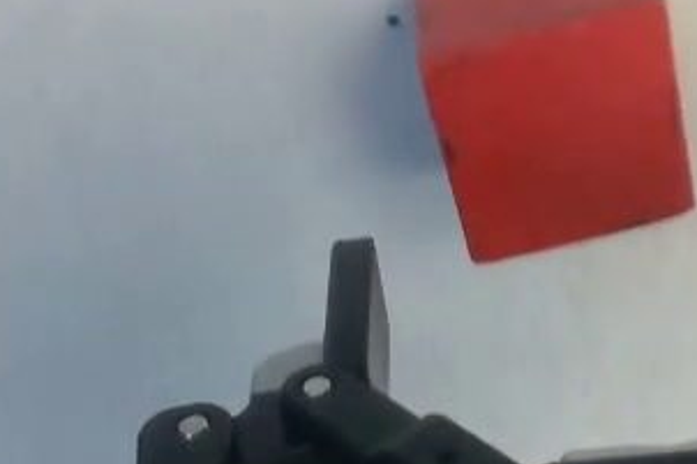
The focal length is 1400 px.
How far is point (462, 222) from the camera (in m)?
0.298
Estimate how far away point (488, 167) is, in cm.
28.9
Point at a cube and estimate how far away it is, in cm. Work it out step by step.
Pixel: (548, 86)
Endpoints: (433, 121), (672, 62)
Size in pixels = √((672 - 433)² + (121 - 62)²) = 246 px
Physical size ≈ 4.9 cm
Depth = focal length · physical size / size in pixels = 1400 · 4.9 / 246 = 27.9 cm
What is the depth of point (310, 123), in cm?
33.8
